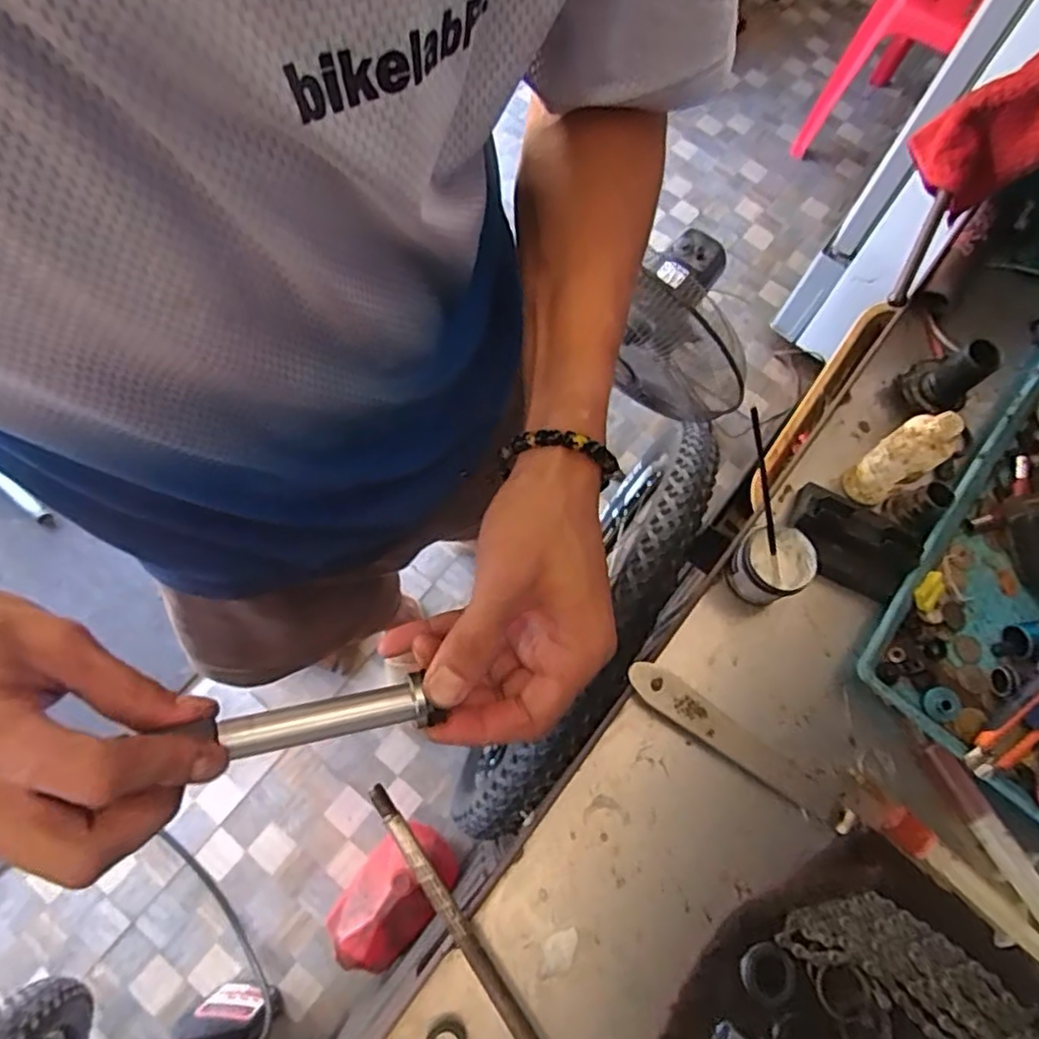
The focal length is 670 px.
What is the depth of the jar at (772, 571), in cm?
52.2
